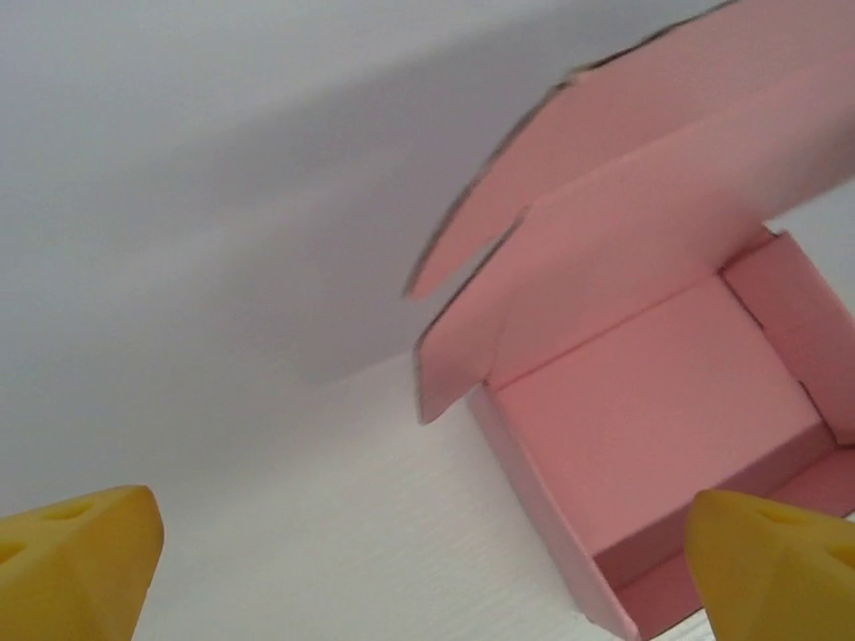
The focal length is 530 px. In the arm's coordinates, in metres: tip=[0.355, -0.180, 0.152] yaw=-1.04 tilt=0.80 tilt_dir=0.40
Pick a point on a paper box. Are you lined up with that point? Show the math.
Paper box: pixel (655, 347)
Where the gripper would land if lowered vertically: (391, 507)
Offset right in the image ≈ 0.128 m
Offset up in the image ≈ 0.074 m
Image right, in the arm's axes = (cos(yaw), sin(yaw)) = (cos(-1.04), sin(-1.04)) = (0.506, -0.862)
Image up, in the arm's axes = (-sin(yaw), cos(yaw)) = (0.862, 0.506)
Move = offset right · image right + offset up · image up = 0.128 · (0.506, -0.862) + 0.074 · (0.862, 0.506) = (0.129, -0.073) m
Target = tip + move = (0.355, -0.180) + (0.129, -0.073) = (0.484, -0.253) m
Length of the move = √(0.129² + (-0.073)²) = 0.148 m
Lined up (within 0.02 m)? 0.148 ≥ 0.02, so no
